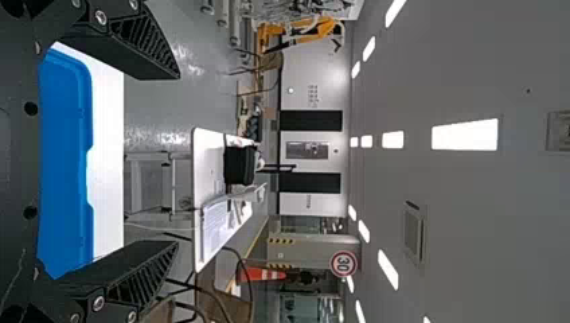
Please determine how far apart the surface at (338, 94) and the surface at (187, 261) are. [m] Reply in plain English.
The direct distance between the surface at (338, 94) and the surface at (187, 261) works out to 6.85 metres.
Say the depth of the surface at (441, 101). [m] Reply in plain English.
From the lens, the surface at (441, 101) is about 3.35 metres away.
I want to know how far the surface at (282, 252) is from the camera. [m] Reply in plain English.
The depth of the surface at (282, 252) is 7.75 metres.
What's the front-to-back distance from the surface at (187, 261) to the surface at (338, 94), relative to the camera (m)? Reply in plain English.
How much farther the surface at (338, 94) is than the surface at (187, 261) from the camera: 5.73 metres.
